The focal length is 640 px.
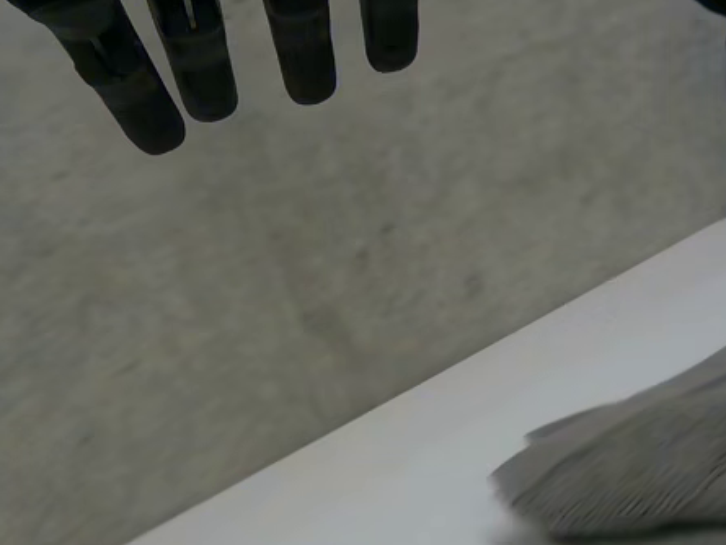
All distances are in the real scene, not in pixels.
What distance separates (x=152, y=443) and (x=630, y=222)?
2.060 ft

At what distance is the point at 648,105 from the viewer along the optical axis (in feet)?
2.75

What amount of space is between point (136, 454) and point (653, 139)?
73.1 cm

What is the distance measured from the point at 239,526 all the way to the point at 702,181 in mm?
760

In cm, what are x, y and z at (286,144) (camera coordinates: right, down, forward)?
(-7.5, -12.6, 65.0)

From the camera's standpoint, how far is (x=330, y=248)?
66.3 centimetres

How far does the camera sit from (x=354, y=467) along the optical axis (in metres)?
0.52

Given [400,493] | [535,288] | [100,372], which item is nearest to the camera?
[400,493]

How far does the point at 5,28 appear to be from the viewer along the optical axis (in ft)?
1.85

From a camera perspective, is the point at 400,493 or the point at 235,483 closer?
the point at 400,493

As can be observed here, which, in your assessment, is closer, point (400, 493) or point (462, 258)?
point (400, 493)

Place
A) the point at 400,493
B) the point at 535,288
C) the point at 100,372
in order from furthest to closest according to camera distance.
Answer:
the point at 535,288 → the point at 100,372 → the point at 400,493

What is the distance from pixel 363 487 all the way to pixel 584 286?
1.441 ft

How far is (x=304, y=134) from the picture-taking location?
2.158ft

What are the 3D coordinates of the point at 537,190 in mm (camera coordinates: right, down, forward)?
(210, -99, 763)

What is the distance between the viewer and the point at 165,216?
604 mm

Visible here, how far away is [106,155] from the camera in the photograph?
1.928 feet

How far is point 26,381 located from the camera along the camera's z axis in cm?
55.4

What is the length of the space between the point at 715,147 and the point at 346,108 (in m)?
0.56

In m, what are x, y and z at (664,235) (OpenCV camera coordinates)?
(0.407, -0.050, 0.841)

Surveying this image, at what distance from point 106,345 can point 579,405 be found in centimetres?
40.6

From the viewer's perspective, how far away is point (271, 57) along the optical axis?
0.65m
